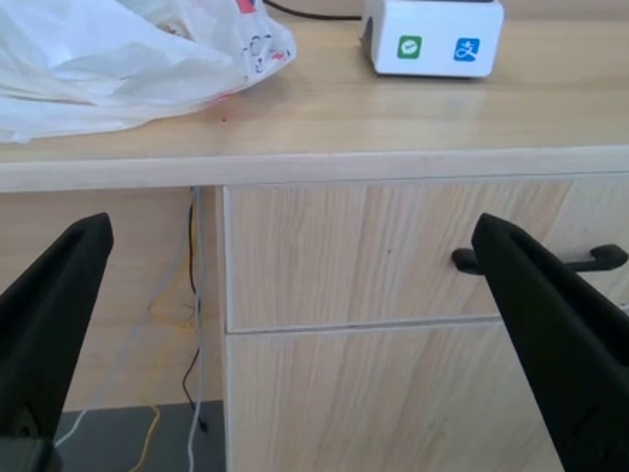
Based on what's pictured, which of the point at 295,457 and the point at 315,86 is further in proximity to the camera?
the point at 295,457

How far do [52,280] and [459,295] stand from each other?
36.2 cm

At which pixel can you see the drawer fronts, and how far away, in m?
(378, 253), 0.357 m

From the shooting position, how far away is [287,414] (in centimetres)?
46.9

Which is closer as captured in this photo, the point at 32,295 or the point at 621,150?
the point at 32,295

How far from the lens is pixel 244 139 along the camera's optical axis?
0.303 m

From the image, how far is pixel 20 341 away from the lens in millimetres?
77

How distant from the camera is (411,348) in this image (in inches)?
17.32

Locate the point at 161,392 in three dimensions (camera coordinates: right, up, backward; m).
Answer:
(-0.389, -0.400, -1.120)

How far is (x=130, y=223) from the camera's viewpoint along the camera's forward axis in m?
0.811

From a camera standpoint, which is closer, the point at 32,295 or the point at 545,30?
the point at 32,295

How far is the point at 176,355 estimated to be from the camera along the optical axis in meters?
1.040

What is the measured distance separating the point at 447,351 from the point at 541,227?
150mm

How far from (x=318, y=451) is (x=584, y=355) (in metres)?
0.490

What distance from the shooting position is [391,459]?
1.843 feet

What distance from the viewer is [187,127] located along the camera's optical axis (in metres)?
0.307

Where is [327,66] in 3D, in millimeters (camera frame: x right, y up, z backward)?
(10, 150, -413)

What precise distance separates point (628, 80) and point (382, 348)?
1.036 ft
